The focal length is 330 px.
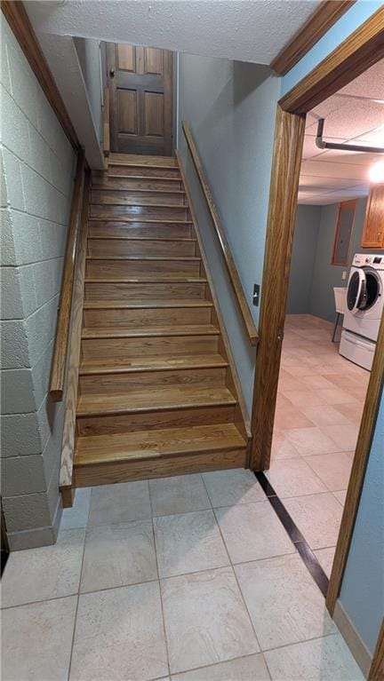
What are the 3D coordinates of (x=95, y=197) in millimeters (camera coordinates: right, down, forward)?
(-945, -1403, 3258)

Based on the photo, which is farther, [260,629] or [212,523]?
[212,523]

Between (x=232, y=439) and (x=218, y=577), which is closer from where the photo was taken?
(x=218, y=577)

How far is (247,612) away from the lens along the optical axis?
49.8 inches

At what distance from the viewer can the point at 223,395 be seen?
2.24 metres

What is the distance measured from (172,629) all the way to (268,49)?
2291 mm

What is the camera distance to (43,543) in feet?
4.95

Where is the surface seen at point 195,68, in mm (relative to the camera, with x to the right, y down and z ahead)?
(31, -2717, 3320)

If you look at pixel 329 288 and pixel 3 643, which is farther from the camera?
pixel 329 288

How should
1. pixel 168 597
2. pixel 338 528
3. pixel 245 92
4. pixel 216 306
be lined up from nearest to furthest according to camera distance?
pixel 168 597
pixel 338 528
pixel 245 92
pixel 216 306

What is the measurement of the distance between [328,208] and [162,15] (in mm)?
5434

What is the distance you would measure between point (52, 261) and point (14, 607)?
147 centimetres

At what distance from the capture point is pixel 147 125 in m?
4.51

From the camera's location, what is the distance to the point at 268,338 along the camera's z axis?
1828 millimetres

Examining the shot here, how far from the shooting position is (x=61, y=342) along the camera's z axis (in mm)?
1525

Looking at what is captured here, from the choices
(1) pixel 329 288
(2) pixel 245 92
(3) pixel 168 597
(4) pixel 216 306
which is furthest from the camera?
(1) pixel 329 288

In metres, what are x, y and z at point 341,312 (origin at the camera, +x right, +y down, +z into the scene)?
(2.04, -0.37, 4.52)

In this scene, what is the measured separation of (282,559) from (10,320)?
59.6 inches

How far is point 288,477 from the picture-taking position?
2006mm

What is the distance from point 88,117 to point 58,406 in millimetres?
1736

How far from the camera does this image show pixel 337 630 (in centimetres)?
121

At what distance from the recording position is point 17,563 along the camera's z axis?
56.4 inches

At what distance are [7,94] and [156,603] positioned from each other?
6.22ft
